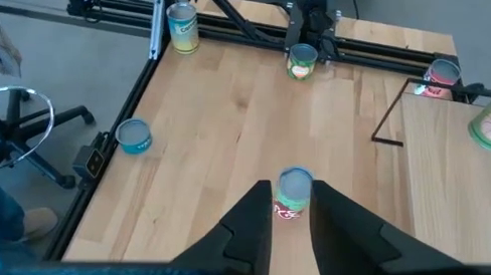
Ignore everything else; how wide is the green-labelled can @ (304,54)? [metres]
0.063
Find the depth of the pink-labelled can @ (292,196). [metres]
0.527
Estimate the distance from the camera to the green-labelled can @ (304,54). [metres]
0.755
